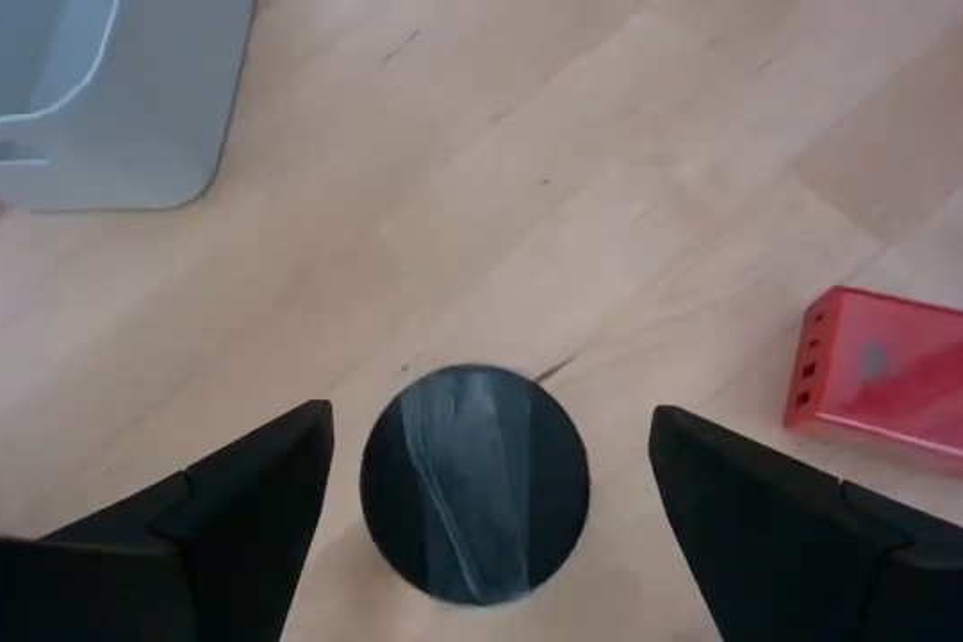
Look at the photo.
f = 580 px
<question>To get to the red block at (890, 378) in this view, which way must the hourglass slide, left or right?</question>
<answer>right</answer>
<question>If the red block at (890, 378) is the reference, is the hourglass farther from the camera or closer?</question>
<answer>closer</answer>
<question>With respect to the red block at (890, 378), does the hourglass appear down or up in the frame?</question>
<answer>down</answer>
